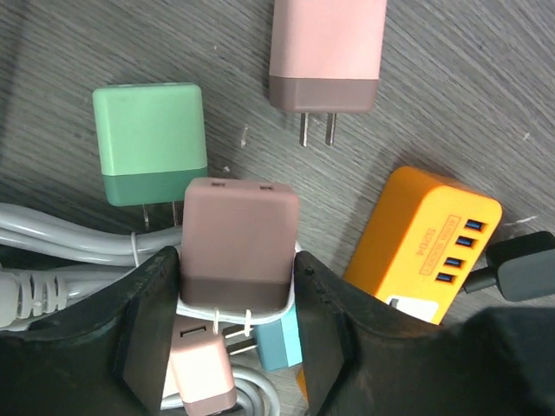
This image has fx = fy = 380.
### If this photo were printed on clear film and viewed from the front, would the yellow adapter @ [434, 220] be on the right or left of the pink adapter @ [326, 30]?
right

### If this photo were flipped left to right, would the pink adapter @ [326, 30] appear to the left or right of the yellow adapter @ [434, 220]?
right

### If detections are sorted by top-left-origin y in ascending order, which comes first, the pink adapter @ [326, 30] or the yellow adapter @ [434, 220]?
the pink adapter

